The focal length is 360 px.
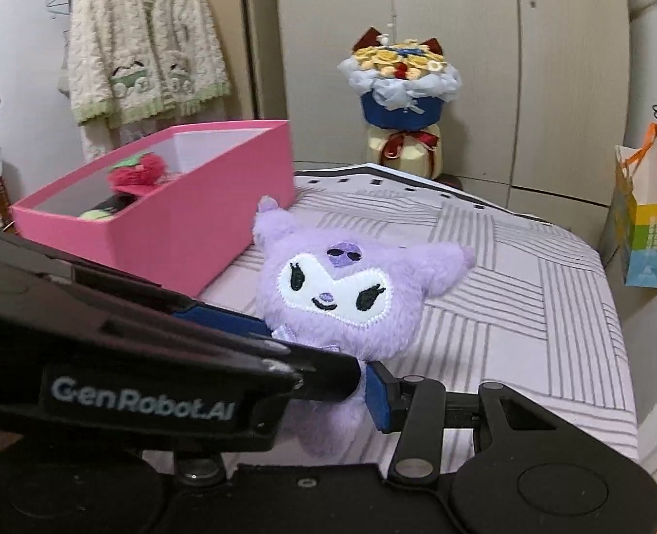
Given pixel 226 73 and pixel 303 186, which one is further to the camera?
pixel 226 73

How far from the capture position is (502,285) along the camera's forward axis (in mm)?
325

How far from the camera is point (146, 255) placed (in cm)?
25.0

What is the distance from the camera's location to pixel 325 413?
0.133 metres

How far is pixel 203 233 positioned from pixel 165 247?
0.048 meters

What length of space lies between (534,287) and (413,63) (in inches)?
23.47

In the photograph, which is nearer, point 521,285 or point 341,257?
point 341,257

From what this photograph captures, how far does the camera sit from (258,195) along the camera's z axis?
1.286ft

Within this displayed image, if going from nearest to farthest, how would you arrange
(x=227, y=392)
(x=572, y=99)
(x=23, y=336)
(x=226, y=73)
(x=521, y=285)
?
(x=23, y=336), (x=227, y=392), (x=521, y=285), (x=572, y=99), (x=226, y=73)

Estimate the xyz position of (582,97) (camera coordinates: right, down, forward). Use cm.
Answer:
(72.2, -48.0, 75.0)

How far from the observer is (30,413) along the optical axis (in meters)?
0.038

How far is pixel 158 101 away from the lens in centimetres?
96.7

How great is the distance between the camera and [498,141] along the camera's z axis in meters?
0.927

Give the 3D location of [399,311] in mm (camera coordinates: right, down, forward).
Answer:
(27, 17, 135)

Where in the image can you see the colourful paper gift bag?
[649, 247]

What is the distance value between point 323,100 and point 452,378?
100.9 cm

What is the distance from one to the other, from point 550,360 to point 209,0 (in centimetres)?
146.9

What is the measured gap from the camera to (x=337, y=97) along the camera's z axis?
3.366ft
